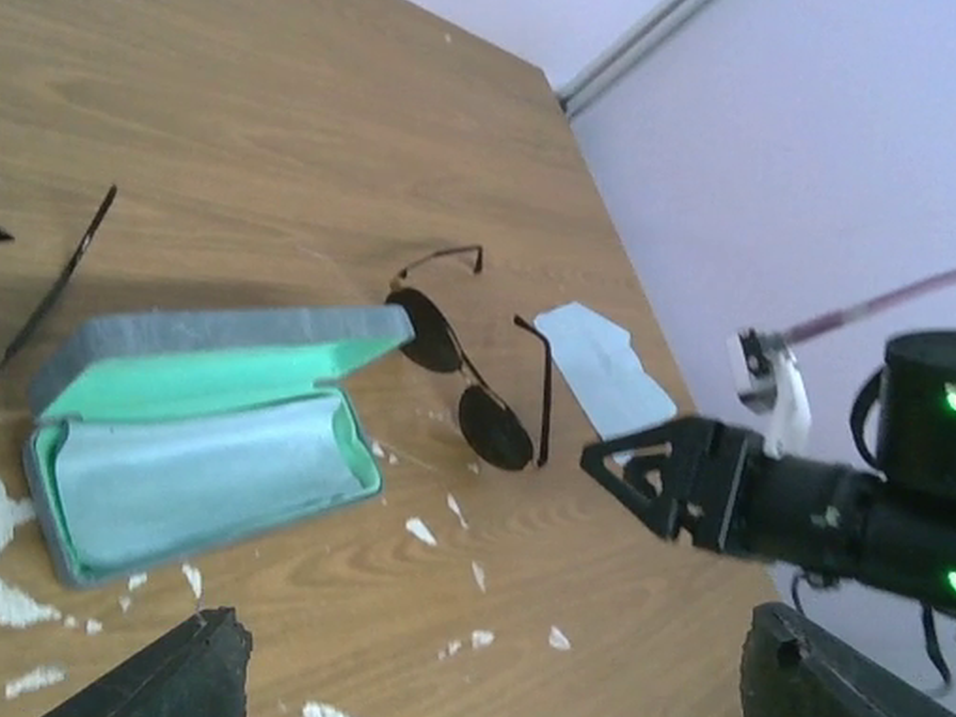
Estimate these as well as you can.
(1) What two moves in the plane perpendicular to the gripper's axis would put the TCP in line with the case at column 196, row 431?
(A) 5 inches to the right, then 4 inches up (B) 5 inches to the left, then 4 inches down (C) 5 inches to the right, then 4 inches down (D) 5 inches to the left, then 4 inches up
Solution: (B) 5 inches to the left, then 4 inches down
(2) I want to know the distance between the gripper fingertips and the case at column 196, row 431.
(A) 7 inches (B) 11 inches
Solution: (B) 11 inches
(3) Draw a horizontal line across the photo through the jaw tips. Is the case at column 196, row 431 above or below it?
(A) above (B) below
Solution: (A) above
